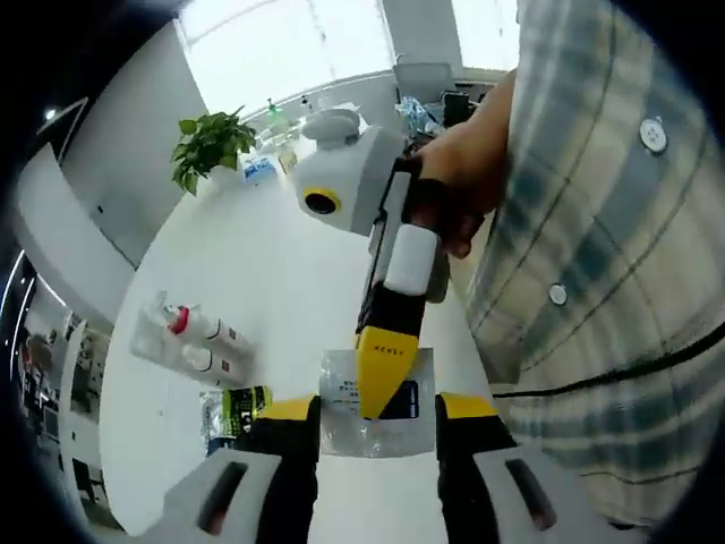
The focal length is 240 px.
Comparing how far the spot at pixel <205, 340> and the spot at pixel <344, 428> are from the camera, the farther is the spot at pixel <205, 340>.
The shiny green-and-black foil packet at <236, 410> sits 28 centimeters from the camera.
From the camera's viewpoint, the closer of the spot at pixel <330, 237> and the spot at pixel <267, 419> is the spot at pixel <267, 419>.
